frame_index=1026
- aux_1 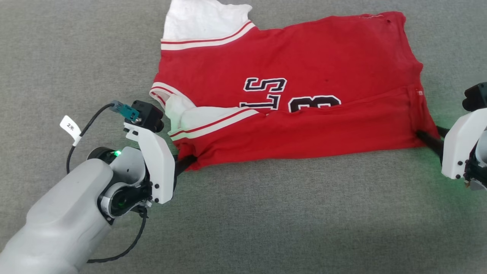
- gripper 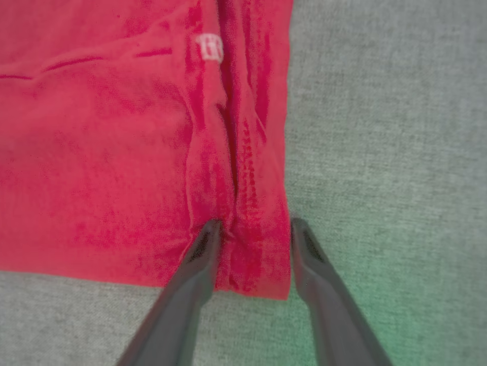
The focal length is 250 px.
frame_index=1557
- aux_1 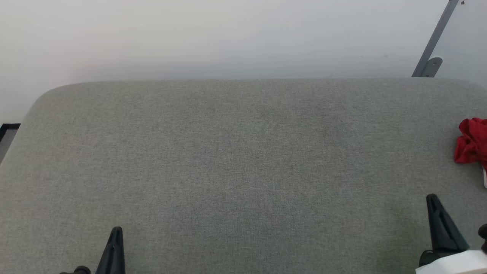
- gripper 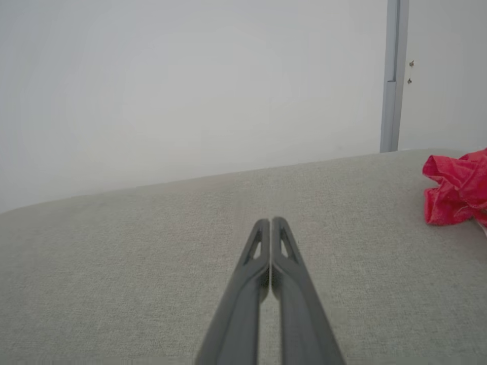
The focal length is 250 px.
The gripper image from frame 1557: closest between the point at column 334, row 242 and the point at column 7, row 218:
point at column 334, row 242
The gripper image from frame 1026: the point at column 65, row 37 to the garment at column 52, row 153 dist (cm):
5
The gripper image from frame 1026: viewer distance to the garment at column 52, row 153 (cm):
10
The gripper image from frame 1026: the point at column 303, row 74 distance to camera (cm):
10
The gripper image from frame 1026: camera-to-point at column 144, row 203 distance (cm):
10
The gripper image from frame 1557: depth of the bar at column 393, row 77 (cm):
52
